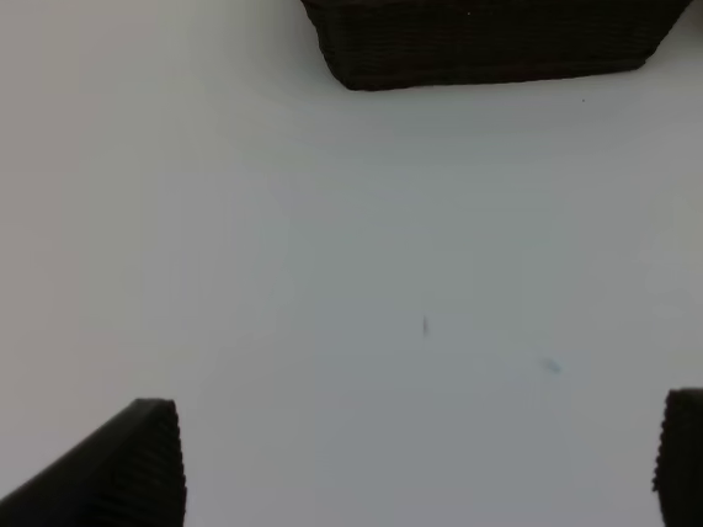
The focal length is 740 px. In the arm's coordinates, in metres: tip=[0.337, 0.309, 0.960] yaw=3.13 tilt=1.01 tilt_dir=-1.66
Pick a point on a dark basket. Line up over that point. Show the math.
Dark basket: pixel (515, 21)
Going straight down, the gripper lands: below the picture
Gap right in the picture: about 0.096 m
Gap up in the picture: about 0.344 m
Picture right, in the arm's axes = (cos(yaw), sin(yaw)) = (cos(3.13), sin(3.13)) = (-1.000, 0.012)
Picture up, in the arm's axes = (-sin(yaw), cos(yaw)) = (-0.012, -1.000)
Move = gap right * picture right + gap up * picture up = 0.096 * (-1.000, 0.012) + 0.344 * (-0.012, -1.000) = (-0.100, -0.343) m
Target = tip + move = (0.337, 0.309) + (-0.100, -0.343) = (0.237, -0.034) m
Distance to move = sqrt((-0.100)^2 + (-0.343)^2) = 0.357 m
Lined up before moving (within 0.02 m)? 0.357 >= 0.02, so no
